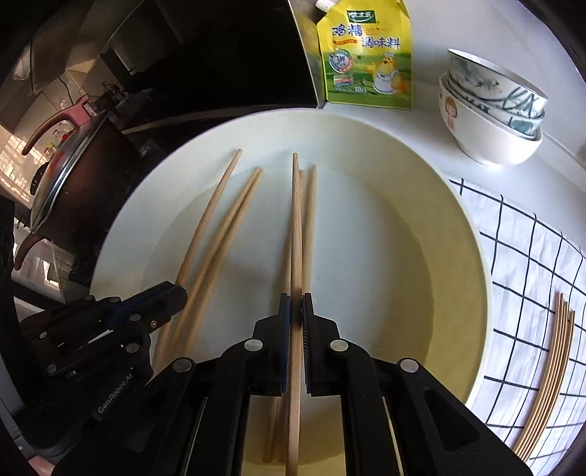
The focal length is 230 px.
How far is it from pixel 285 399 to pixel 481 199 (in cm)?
23.3

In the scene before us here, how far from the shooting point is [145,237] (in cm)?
19.9

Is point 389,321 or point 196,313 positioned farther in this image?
point 196,313

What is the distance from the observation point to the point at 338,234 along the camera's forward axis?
165 mm

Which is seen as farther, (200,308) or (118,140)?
(118,140)

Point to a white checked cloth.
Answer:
[527,256]

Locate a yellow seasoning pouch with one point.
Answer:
(366,55)

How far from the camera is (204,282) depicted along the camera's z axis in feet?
0.565

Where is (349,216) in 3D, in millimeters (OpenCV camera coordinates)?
(42, -26, 168)

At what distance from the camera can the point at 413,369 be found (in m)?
0.060

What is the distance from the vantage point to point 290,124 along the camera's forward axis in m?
0.165

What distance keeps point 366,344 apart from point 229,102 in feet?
1.309

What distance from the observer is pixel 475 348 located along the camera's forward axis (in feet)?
0.228

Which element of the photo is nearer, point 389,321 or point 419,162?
point 419,162

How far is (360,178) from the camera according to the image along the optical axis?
6.77 inches

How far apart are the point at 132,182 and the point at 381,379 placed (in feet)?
1.017

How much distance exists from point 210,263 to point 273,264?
0.180 feet

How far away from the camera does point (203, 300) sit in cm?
16.7

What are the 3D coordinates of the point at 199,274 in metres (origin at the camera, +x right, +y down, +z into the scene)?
(-0.078, 0.021, 0.175)
